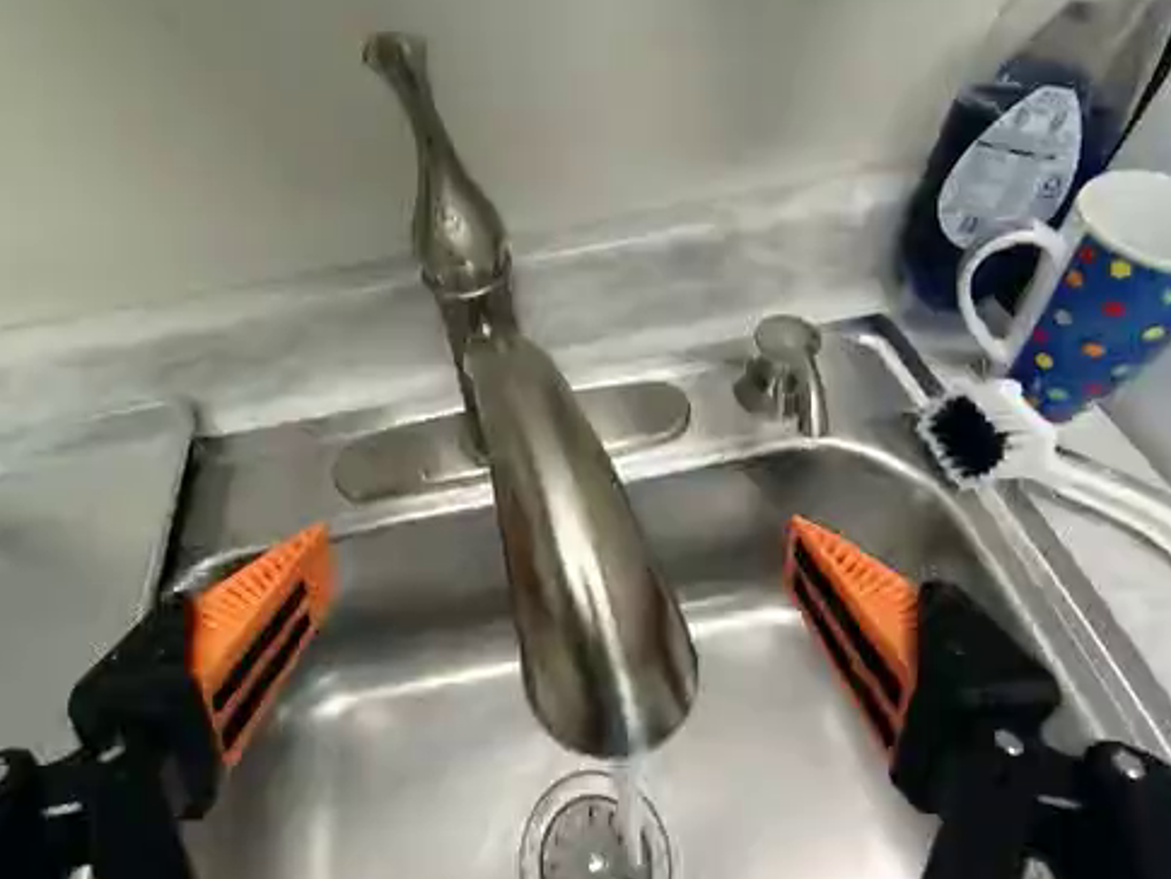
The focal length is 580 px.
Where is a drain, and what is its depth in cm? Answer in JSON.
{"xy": [592, 851], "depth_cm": 44.7}
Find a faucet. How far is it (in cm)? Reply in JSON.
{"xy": [609, 662], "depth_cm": 15.2}
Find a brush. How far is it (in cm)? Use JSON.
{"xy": [979, 428], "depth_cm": 34.4}
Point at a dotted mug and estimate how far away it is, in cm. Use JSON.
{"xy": [1150, 247], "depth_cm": 30.0}
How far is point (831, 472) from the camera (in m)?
0.408
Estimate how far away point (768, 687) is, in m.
0.489
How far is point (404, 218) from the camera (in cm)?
39.2
